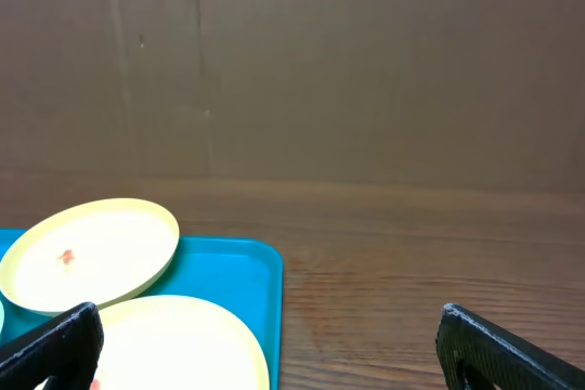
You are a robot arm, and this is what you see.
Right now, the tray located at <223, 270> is 31.5 centimetres from the gripper tips.
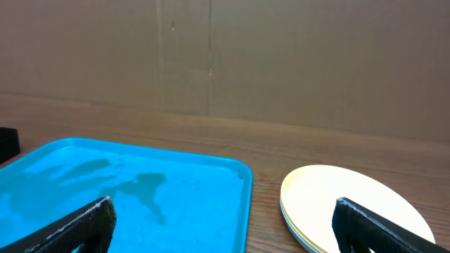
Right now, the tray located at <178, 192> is 28.6 centimetres from the gripper tips.
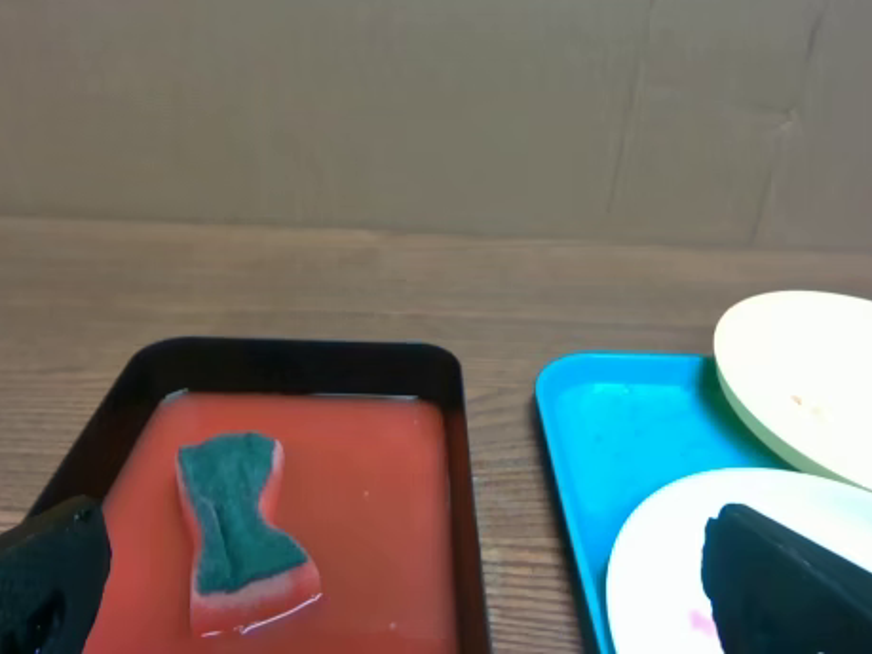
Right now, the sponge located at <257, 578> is 17.2 centimetres from the gripper tips.
